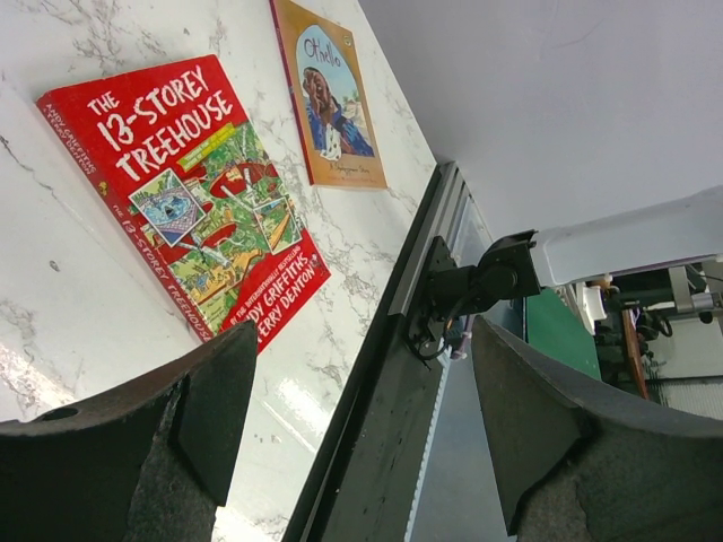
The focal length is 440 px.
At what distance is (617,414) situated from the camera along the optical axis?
6.8 cm

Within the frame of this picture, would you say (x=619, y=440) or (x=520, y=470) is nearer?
(x=619, y=440)

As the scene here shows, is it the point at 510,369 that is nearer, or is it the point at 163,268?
the point at 510,369

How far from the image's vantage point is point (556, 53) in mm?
632

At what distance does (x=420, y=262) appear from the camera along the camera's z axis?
1.891 ft

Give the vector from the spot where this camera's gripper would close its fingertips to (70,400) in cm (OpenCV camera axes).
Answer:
(-15.2, 4.7, 7.7)

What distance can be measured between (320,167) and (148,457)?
39.2 cm

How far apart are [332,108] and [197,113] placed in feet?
0.66

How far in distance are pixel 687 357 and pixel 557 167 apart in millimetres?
3729

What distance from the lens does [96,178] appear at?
25.2cm

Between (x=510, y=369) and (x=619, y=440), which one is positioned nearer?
(x=619, y=440)

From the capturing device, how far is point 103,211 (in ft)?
0.85

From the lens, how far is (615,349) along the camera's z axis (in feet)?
10.81

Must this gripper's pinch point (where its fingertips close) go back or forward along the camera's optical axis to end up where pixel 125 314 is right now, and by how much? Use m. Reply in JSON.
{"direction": "forward", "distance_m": 0.110}

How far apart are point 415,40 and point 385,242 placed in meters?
0.35

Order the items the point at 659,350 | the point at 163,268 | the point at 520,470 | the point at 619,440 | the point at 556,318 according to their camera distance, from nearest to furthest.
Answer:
the point at 619,440 → the point at 520,470 → the point at 163,268 → the point at 556,318 → the point at 659,350

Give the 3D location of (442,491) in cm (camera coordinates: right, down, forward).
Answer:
(8.7, 25.8, 51.7)

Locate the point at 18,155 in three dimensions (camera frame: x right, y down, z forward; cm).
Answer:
(-18.2, -6.1, 22.8)

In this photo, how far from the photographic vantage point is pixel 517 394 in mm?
101

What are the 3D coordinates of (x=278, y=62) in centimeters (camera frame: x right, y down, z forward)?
(-8.7, -20.4, 42.7)

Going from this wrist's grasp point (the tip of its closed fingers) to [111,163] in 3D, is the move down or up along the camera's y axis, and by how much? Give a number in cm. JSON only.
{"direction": "up", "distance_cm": 8.2}

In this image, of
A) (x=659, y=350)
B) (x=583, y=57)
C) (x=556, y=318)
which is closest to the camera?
(x=583, y=57)

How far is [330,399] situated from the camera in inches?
15.52

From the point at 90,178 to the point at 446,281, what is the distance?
1.330 feet

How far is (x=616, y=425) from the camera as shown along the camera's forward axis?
6.1 cm

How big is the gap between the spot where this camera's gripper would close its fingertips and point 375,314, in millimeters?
340

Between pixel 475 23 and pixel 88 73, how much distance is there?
545 millimetres
